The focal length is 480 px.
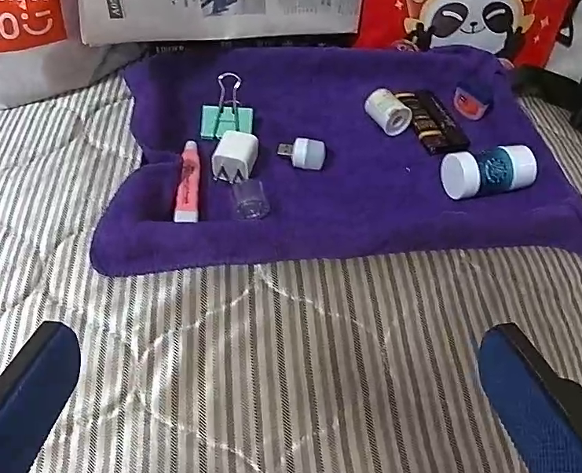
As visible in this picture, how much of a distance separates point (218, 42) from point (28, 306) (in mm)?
279

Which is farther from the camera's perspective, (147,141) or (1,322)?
(147,141)

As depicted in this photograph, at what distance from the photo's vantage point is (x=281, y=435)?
0.841ft

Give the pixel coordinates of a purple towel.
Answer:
(367, 218)

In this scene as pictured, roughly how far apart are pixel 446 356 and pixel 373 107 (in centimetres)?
21.6

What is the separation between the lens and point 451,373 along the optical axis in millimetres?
283

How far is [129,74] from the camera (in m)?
0.394

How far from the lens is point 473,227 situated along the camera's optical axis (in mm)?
314

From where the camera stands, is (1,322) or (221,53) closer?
(1,322)

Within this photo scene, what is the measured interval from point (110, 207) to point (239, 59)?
194 mm

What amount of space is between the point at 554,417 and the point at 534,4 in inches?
18.43

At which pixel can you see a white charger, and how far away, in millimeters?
(235, 156), 343 millimeters

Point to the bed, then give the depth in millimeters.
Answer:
(257, 430), 257 millimeters

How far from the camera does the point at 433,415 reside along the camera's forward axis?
0.876 ft

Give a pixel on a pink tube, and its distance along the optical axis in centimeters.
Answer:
(188, 186), 33.9 centimeters

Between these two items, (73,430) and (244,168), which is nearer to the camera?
(73,430)

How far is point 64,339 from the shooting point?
0.098 m

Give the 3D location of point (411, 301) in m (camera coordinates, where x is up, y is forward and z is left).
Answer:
(-0.044, 0.314, -0.080)

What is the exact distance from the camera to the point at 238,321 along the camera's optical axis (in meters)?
0.298

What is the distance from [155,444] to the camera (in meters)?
0.246

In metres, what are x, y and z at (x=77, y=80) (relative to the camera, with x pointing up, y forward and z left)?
(0.146, 0.412, 0.205)

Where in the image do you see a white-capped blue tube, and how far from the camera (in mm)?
(488, 172), 344 mm
